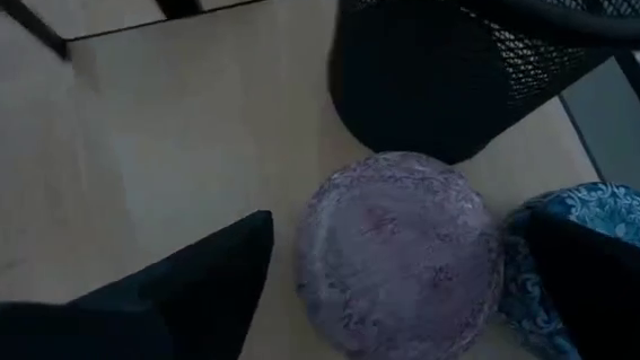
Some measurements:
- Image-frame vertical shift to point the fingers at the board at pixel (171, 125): up
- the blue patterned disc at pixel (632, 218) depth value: 113mm
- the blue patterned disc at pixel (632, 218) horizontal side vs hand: right
